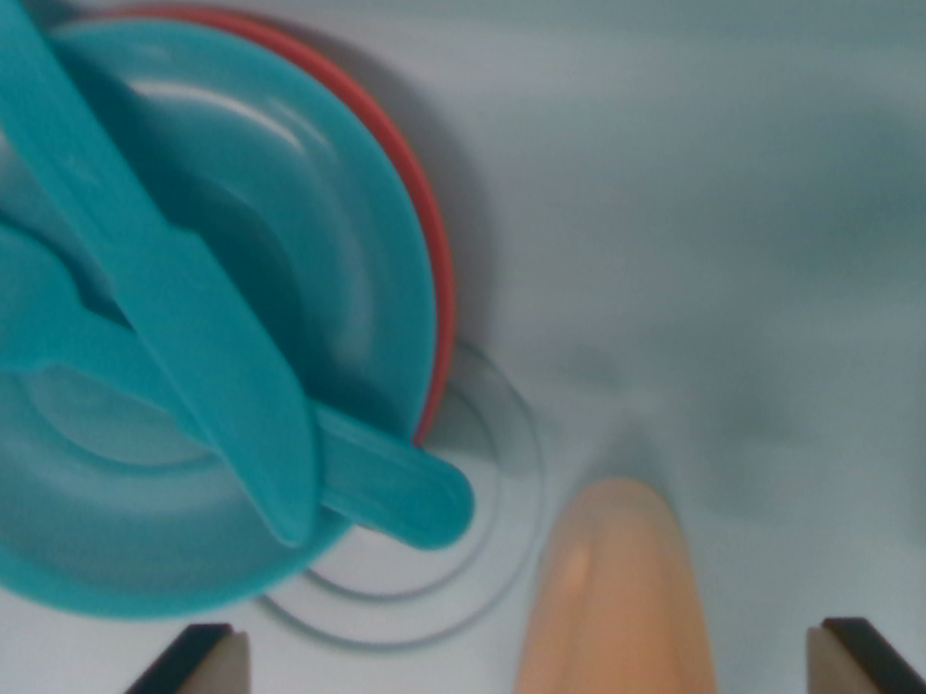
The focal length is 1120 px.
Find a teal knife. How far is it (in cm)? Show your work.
Pixel: (223, 364)
Edges: (109, 278), (180, 229)
Size in the image = √((180 - 109)² + (278 - 229)²) = 86 px
Physical size ≈ 1.4 cm
Distance = focal length × physical size / size in the image = 1120 × 1.4 / 86 = 18.2 cm
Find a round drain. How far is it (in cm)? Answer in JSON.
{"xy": [373, 592], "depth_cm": 19.9}
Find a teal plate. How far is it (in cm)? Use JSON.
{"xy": [76, 500], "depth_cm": 19.0}
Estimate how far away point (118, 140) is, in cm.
18.5
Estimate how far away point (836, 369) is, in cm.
19.3
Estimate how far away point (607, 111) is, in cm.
19.3
